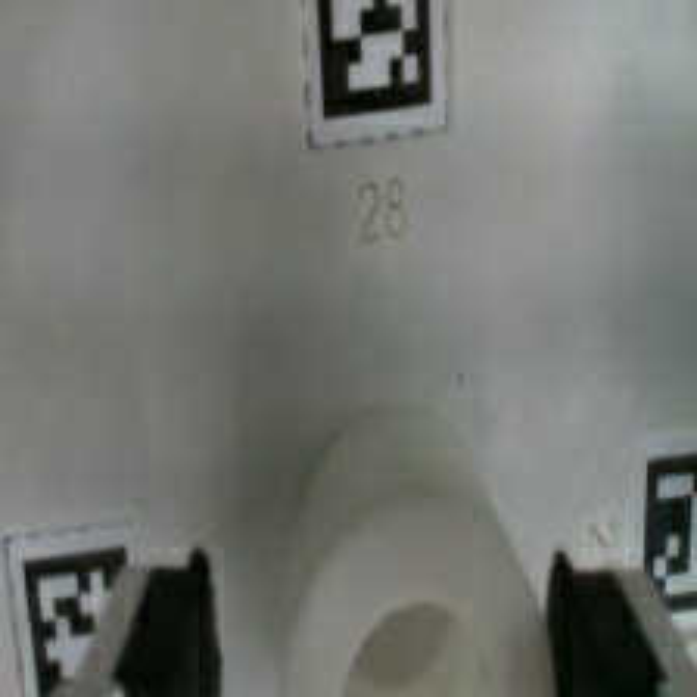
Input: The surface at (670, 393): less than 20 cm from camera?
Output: Yes
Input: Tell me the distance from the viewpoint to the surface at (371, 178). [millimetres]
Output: 89 mm
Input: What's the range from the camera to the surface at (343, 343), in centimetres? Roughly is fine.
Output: 9 cm
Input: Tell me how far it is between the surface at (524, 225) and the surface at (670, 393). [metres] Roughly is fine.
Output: 0.04 m
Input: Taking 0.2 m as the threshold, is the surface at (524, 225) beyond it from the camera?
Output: No
